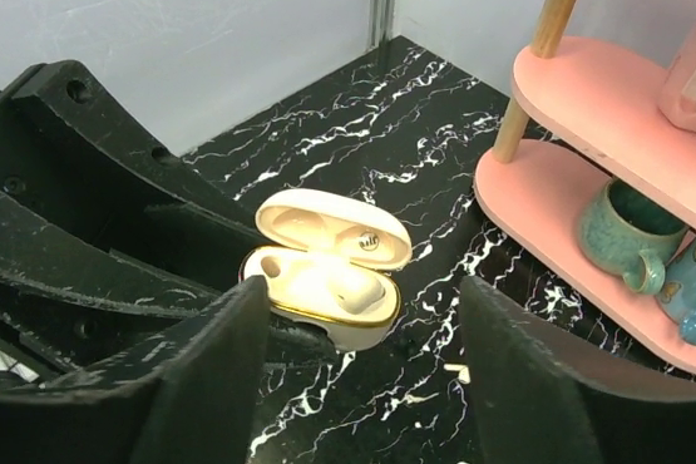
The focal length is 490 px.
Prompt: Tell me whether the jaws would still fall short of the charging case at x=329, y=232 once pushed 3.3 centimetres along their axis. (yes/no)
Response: No.

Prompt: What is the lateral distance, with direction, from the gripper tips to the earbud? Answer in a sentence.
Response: In the left-right direction, the earbud is displaced from the claw by 0.2 centimetres to the left.

